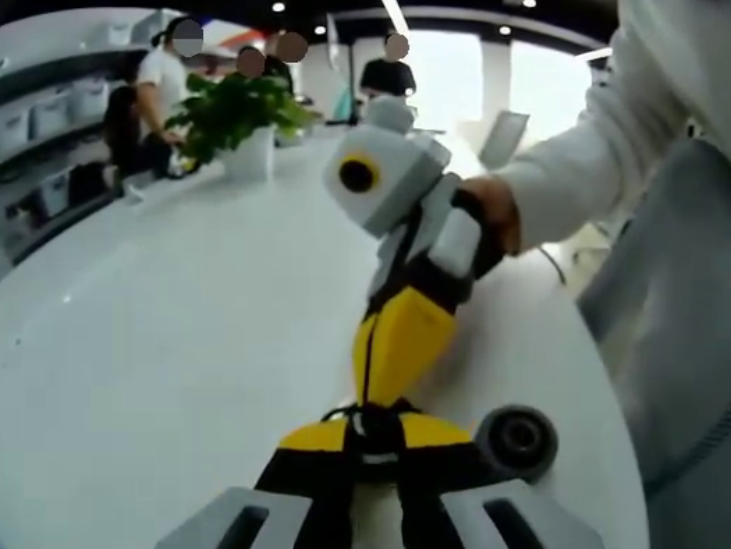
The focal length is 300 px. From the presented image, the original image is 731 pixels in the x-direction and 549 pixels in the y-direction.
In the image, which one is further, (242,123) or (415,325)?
(242,123)

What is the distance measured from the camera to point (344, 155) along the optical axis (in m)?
0.18

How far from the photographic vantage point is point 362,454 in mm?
109

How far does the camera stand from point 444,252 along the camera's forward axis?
129mm

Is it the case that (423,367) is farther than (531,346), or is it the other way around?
(531,346)

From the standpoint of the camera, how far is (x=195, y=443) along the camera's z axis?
12.2 cm

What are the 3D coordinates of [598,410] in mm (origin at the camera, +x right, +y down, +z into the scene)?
(144, 83, 126)

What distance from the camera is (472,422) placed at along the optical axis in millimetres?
136

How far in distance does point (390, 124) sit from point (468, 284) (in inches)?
4.54

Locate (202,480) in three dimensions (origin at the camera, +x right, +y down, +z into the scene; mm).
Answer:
(-82, 102, 104)

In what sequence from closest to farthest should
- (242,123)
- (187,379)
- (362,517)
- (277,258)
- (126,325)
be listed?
(362,517)
(187,379)
(126,325)
(277,258)
(242,123)

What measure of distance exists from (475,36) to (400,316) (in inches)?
227.26

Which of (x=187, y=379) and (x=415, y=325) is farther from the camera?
(x=187, y=379)

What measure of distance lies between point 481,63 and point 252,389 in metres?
5.67

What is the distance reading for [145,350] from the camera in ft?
0.59

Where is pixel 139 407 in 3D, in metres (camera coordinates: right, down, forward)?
(-0.146, 0.085, 0.136)

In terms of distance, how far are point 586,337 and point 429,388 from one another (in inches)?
5.53

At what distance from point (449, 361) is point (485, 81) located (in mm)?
5548

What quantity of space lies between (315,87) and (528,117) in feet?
15.97

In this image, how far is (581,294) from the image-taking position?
0.740 feet

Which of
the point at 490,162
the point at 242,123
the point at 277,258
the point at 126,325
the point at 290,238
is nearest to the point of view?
the point at 126,325

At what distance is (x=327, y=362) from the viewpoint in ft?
0.59

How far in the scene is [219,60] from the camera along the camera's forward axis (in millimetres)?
2242
